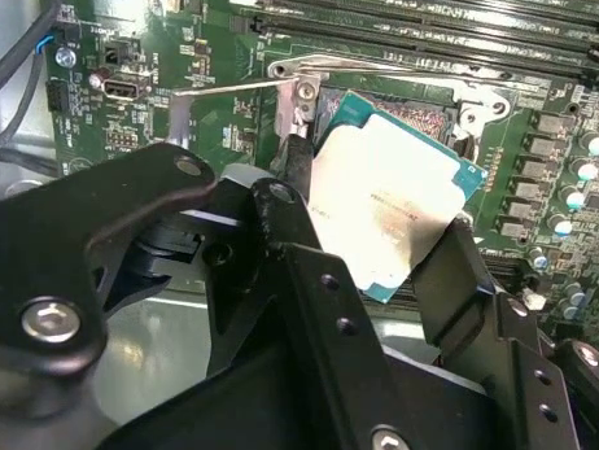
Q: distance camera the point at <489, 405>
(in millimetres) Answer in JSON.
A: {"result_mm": 88}
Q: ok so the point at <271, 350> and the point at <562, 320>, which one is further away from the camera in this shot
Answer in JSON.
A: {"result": "point at <562, 320>"}
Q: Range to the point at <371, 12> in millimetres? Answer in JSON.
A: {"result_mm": 200}
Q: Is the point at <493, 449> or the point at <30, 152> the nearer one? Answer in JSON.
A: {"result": "point at <493, 449>"}
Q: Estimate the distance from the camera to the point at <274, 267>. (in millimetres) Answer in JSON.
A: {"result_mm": 91}
